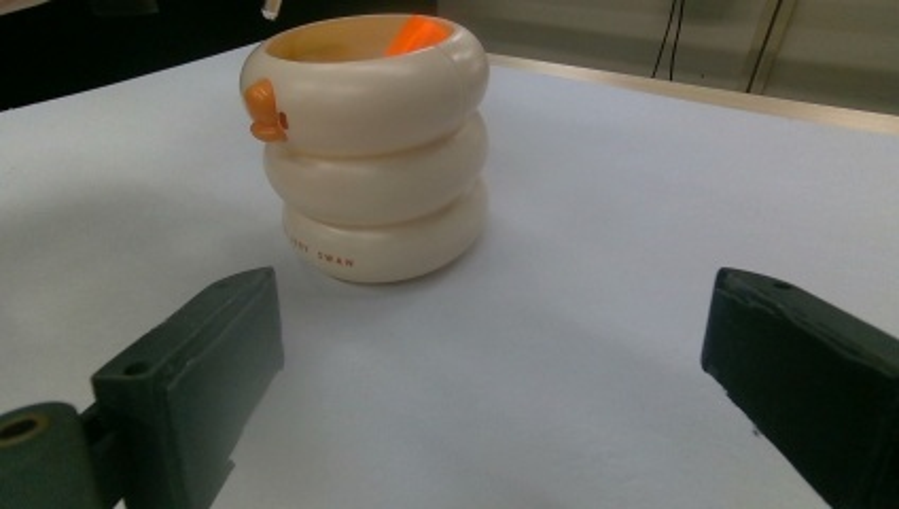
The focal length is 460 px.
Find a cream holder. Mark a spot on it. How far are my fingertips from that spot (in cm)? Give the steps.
Where the fingertips would meet: at (485, 280), depth ≈ 11.2 cm
Cream holder: at (369, 128), depth ≈ 16.3 cm
Ahead = object depth − fingertip depth = 16.3 − 11.2 = 5.1 cm
Right of the fingertips ≈ -3.7 cm
Down from the fingertips ≈ -5.1 cm
Distance = √(ahead² + right² + down²) = √(5.1² + (-3.7)² + (-5.1)²) = 8.1 cm
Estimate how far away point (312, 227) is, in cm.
19.9
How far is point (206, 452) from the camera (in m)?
0.067
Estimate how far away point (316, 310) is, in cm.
20.4
